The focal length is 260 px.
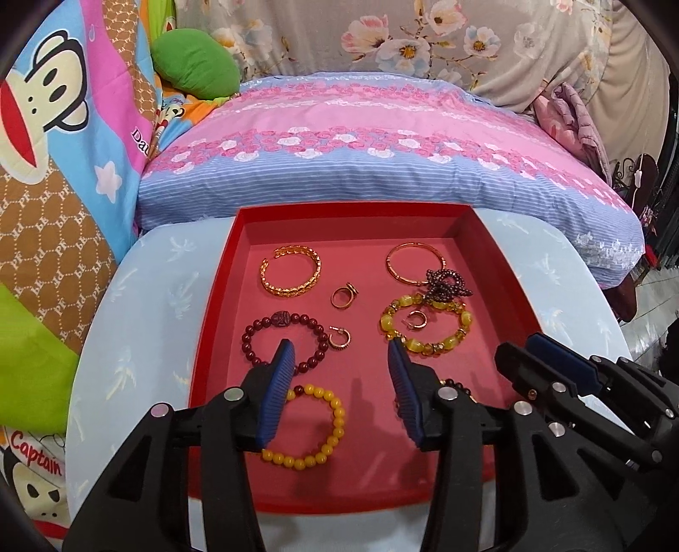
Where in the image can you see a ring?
(343, 296)

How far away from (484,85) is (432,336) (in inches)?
45.89

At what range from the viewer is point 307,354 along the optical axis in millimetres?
195

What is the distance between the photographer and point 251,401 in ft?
0.248

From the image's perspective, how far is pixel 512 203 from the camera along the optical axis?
0.349m

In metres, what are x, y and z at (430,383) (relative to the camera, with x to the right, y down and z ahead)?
(0.032, 0.038, 0.083)

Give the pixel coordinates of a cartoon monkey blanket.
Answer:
[51,98]

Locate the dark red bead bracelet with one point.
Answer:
[254, 340]

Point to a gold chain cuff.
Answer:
(290, 272)

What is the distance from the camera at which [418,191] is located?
1.123 feet

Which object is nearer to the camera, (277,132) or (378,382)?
(378,382)

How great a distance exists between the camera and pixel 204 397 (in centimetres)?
13.9

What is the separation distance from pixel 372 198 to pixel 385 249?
4.57 inches

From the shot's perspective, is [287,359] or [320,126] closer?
[287,359]

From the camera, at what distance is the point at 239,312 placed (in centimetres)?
21.7

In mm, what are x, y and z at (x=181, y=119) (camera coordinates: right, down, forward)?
(-365, -360, 442)

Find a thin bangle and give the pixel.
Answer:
(414, 263)

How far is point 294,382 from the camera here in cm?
18.0

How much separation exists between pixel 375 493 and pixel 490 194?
1.326ft

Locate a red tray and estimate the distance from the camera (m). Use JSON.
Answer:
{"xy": [352, 211], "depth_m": 0.250}

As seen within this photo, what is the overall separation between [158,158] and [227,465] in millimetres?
521

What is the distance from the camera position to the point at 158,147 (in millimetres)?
371
